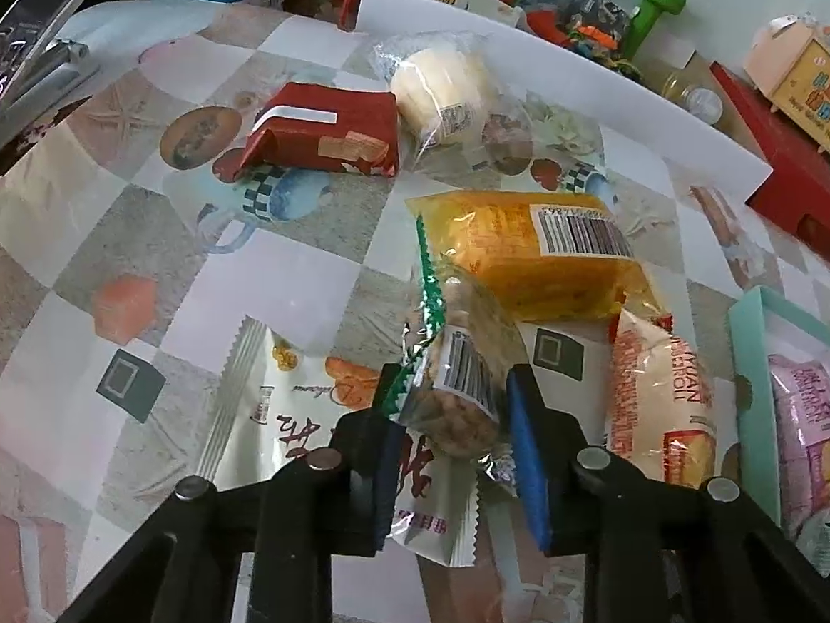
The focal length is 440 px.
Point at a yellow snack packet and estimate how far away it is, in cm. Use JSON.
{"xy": [555, 255], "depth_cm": 15.7}
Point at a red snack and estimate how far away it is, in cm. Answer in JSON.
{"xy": [317, 127], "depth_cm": 18.4}
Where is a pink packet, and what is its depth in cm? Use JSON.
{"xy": [808, 420], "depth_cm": 16.2}
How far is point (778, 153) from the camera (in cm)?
37.0
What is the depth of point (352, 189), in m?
0.20
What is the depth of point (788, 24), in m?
0.40
